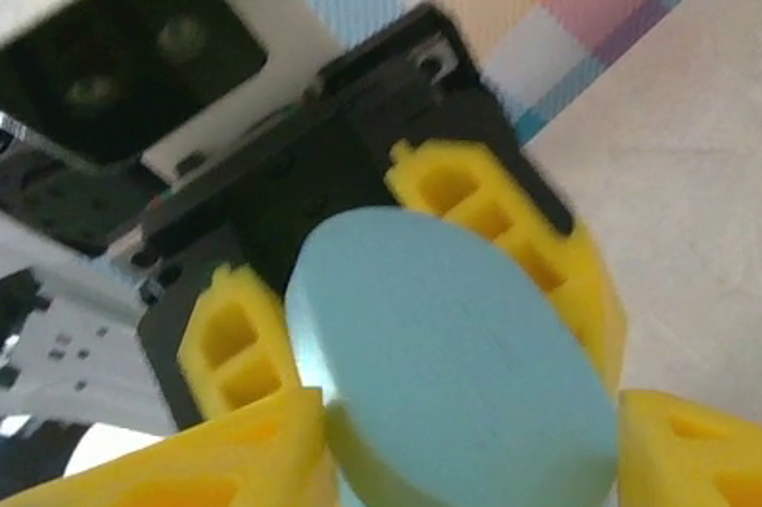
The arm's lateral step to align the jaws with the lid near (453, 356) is 3 mm to the left.
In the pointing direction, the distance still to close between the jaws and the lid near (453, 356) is 10 mm.
